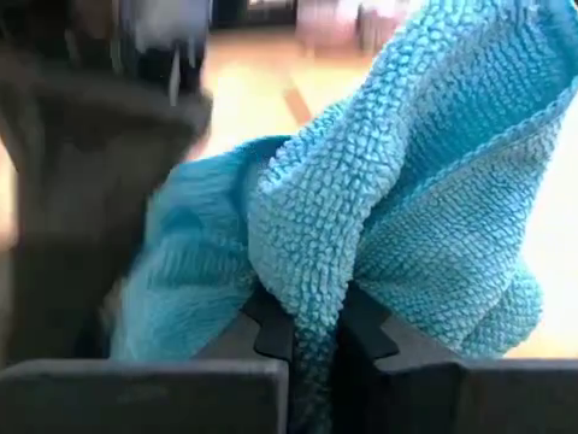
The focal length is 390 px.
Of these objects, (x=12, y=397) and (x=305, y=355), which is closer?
(x=12, y=397)

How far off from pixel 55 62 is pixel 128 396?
9.1cm

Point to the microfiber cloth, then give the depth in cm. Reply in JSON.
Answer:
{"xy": [420, 205], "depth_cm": 9.1}

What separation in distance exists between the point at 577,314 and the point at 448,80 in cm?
16.2

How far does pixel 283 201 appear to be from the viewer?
0.264 ft

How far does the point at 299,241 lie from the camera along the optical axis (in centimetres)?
7.9

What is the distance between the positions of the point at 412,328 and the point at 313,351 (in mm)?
20

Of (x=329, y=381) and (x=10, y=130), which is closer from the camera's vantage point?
(x=329, y=381)

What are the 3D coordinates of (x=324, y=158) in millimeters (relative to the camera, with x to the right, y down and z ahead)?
(7, -12, 79)

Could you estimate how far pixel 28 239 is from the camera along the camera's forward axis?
0.101m

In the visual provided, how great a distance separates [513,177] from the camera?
93 millimetres

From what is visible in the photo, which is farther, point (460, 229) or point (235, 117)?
point (235, 117)

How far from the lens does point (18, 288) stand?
100 millimetres

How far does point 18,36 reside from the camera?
9.2cm

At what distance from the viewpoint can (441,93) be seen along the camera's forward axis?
0.088m

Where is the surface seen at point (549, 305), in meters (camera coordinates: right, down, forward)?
(0.126, 0.043, 0.192)

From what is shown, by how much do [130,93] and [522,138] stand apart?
0.095 m

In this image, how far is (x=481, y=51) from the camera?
3.42 inches
